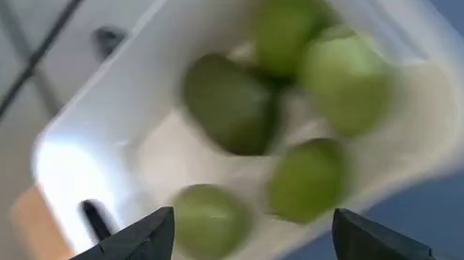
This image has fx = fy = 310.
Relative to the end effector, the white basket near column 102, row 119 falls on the left.
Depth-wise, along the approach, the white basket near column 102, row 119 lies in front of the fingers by 104 mm.
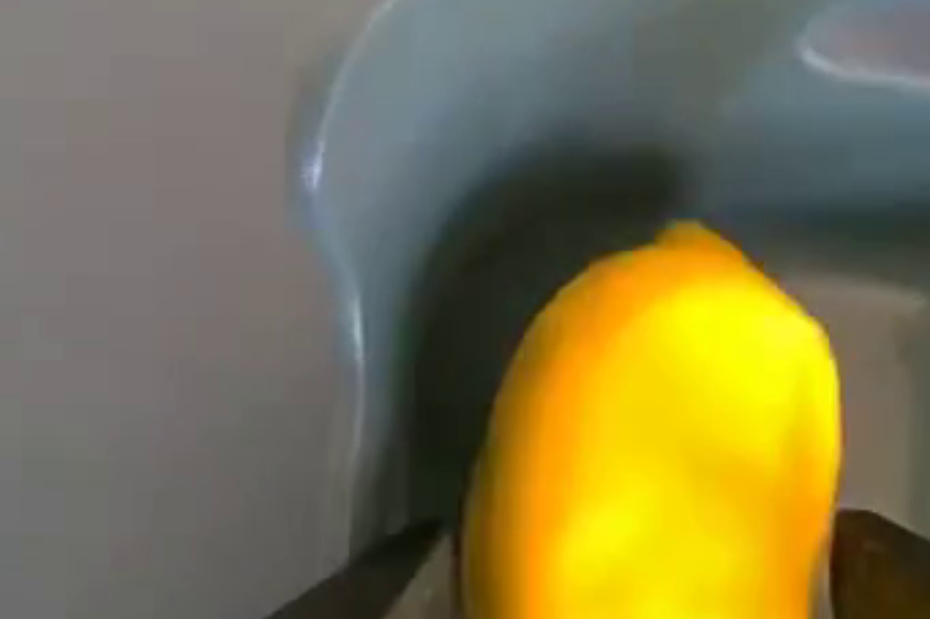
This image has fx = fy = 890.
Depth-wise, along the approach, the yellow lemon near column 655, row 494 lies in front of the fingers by 8 mm.
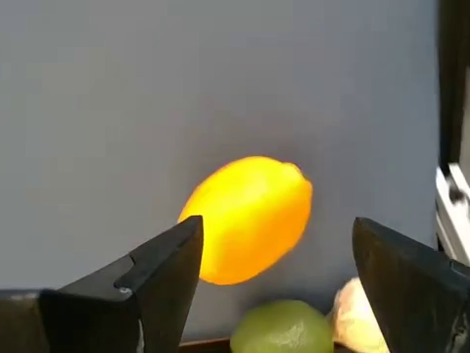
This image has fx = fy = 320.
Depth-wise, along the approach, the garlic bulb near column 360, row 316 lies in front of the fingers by 37 mm.
